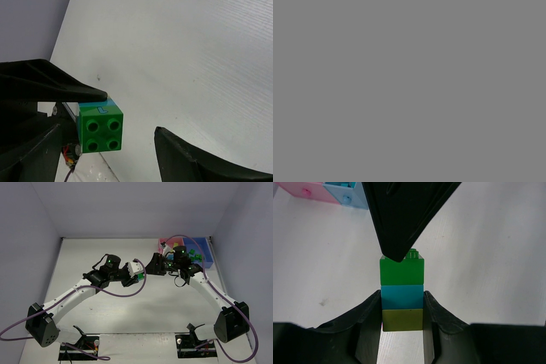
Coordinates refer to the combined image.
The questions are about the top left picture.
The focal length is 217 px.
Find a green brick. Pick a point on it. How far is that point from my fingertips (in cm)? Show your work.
Where the fingertips would meet: pixel (107, 130), depth: about 14.9 cm
Green brick: pixel (100, 128), depth: about 15.8 cm
Forward = object depth - fingertip depth = 15.8 - 14.9 = 0.9 cm
Right of the fingertips: about -0.5 cm
Down from the fingertips: about 0.0 cm
Distance = sqrt(forward^2 + right^2 + down^2) = sqrt(0.9^2 + (-0.5)^2 + 0.0^2) = 1.0 cm
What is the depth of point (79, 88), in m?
0.189
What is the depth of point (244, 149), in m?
0.283
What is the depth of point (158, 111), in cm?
39.1
